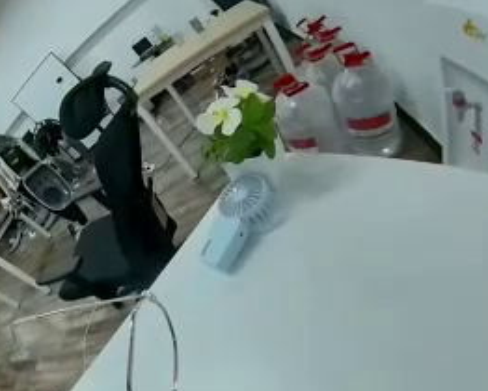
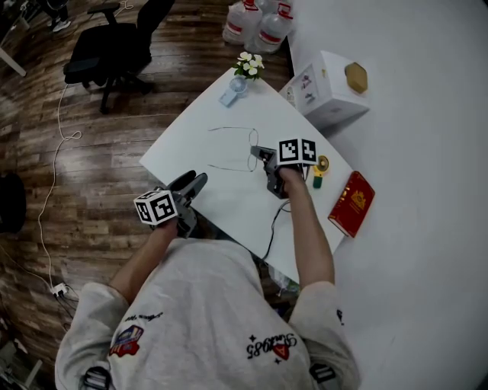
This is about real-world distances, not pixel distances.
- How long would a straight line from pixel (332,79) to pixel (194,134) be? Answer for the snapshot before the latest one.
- 1.75 meters.
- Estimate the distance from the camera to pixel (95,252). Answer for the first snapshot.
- 1.22 meters.
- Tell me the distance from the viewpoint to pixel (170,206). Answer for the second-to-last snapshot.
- 2.19 meters.
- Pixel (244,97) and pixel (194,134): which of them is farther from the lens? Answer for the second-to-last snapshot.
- Pixel (194,134).
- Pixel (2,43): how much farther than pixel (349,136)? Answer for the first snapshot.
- 2.05 meters.
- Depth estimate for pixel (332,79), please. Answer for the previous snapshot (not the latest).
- 1.46 meters.
